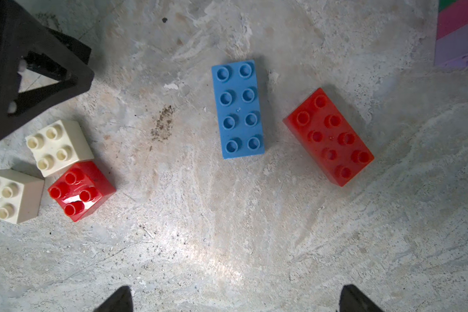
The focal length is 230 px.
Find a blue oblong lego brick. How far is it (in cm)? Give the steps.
Position in the image: (234, 77)
Endpoints: (217, 112), (260, 106)
Span in the image = √((260 − 217)² + (112 − 106)²) = 43 px
Physical span ≈ 3.1 cm
Distance = focal length × physical span / span in the image = 230 × 3.1 / 43 = 16.6 cm
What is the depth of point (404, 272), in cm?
19.2
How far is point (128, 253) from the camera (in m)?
0.198
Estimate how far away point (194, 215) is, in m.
0.193
